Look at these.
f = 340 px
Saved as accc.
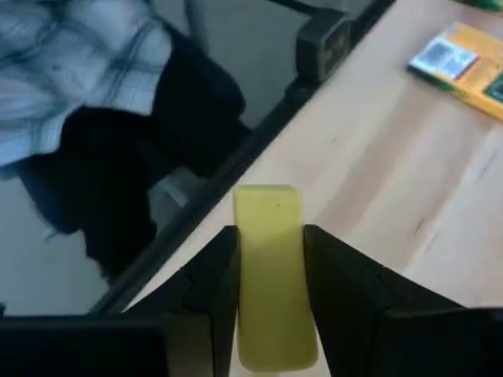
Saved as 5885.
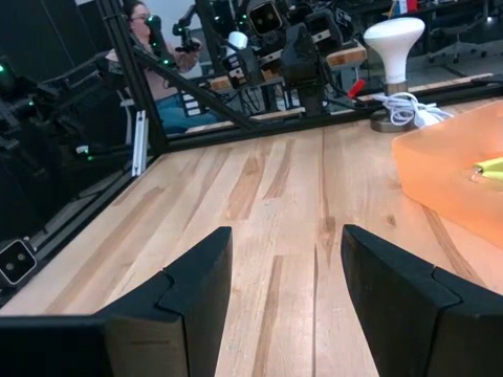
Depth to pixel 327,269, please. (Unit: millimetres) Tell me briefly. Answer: Around 326 mm.
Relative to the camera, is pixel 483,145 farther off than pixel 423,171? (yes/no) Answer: yes
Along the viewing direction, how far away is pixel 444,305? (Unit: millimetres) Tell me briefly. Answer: Roughly 61 mm from the viewpoint.
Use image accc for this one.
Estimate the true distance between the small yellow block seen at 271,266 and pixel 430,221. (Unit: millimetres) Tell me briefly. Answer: Roughly 192 mm in a straight line.
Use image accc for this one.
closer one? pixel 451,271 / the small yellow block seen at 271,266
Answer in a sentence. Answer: It's the small yellow block seen at 271,266.
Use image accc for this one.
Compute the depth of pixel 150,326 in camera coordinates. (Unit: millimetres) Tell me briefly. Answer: About 35 mm from the camera.
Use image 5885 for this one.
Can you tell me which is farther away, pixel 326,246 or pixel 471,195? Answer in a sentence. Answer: That's pixel 326,246.
